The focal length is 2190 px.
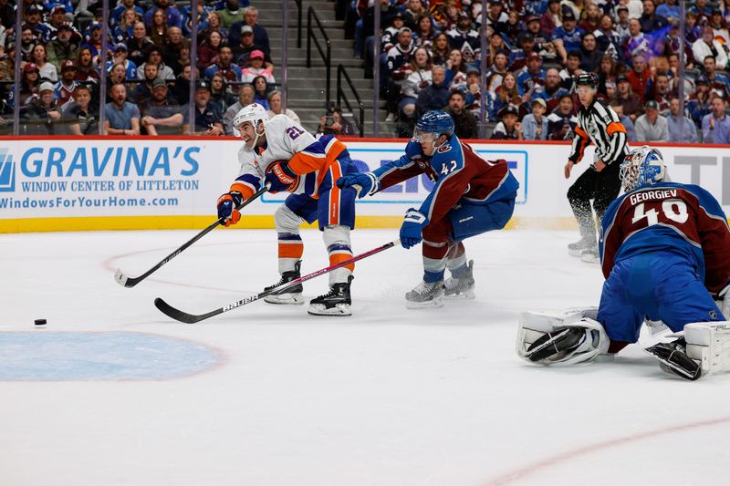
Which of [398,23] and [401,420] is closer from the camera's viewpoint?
[401,420]

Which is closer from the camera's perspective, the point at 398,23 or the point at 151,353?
the point at 151,353

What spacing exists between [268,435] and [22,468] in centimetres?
87

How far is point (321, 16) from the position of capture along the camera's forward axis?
70.3 ft

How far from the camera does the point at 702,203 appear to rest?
7.83 metres

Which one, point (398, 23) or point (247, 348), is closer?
point (247, 348)

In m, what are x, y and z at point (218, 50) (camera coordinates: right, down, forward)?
(-1.27, -1.67, 19.03)

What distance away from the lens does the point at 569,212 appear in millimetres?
19469

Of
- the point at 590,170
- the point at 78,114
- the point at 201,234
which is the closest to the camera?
the point at 201,234

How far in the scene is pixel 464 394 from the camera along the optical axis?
23.1 ft

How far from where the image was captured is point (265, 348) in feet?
28.3

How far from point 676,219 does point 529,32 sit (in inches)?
524

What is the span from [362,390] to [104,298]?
441 centimetres

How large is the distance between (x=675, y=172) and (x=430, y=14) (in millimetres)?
2856

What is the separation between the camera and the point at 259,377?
24.7 ft

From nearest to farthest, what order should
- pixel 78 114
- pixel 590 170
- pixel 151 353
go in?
pixel 151 353
pixel 590 170
pixel 78 114

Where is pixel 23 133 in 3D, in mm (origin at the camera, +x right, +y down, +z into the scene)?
(-2760, -884, 17672)

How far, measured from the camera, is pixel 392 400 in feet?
22.5

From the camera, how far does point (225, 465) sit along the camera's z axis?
5391 millimetres

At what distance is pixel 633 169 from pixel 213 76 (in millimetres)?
11009

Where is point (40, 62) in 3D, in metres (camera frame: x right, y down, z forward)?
(-2.70, -1.50, 18.19)

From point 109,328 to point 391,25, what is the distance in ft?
34.7

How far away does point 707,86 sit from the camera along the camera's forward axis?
67.8ft
